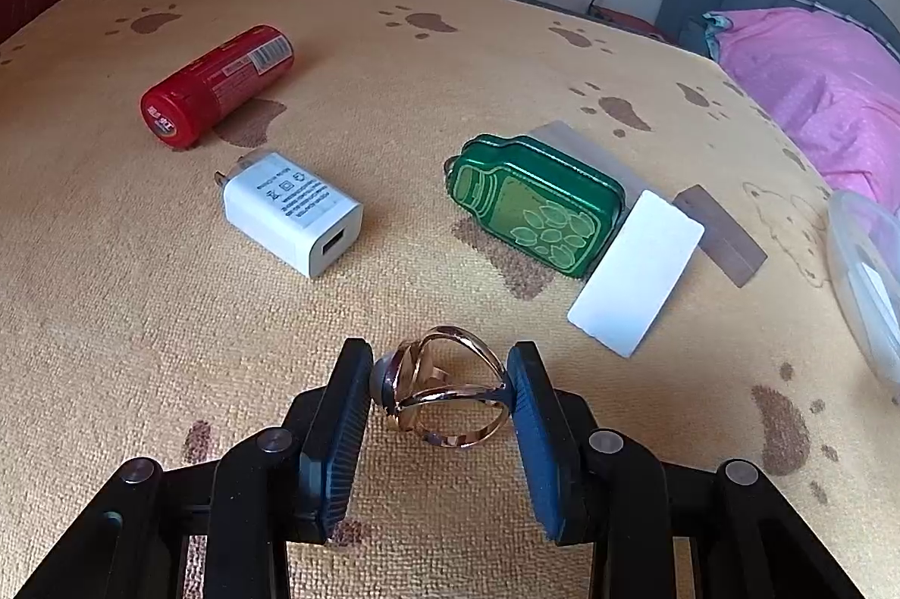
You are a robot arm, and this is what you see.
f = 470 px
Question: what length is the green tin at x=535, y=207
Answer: 2.6 inches

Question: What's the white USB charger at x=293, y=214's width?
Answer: 1.3 inches

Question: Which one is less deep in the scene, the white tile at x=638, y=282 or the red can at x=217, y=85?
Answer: the white tile

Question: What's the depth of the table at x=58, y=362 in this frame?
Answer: 4.4 inches

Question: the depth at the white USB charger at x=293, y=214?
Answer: 5.9 inches

